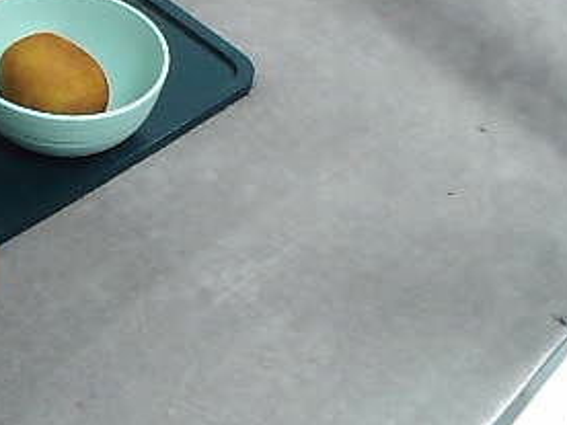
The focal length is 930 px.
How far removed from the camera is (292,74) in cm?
65.2

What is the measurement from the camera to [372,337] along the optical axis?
1.675 ft

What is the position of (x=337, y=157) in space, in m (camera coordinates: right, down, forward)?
(0.035, -0.036, 0.603)

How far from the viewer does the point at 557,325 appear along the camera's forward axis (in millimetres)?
544

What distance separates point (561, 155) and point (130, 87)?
29.7 cm

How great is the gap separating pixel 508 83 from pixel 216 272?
0.30m

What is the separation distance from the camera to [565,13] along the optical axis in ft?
2.54

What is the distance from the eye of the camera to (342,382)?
1.596ft

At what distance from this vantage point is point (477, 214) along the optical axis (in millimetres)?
593

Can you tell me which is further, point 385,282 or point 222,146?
point 222,146

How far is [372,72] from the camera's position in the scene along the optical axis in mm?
672

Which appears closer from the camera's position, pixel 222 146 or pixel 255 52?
pixel 222 146

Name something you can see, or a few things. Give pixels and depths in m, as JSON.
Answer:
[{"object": "golden oval fruit", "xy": [52, 72], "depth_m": 0.530}]

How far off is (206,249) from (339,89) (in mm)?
183

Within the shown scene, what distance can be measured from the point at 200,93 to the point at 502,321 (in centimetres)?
24.0

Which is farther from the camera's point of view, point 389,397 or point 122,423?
point 389,397

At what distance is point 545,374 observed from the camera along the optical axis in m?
0.52

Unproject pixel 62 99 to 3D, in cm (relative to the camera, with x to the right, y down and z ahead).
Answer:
(-12.6, -6.5, 52.6)
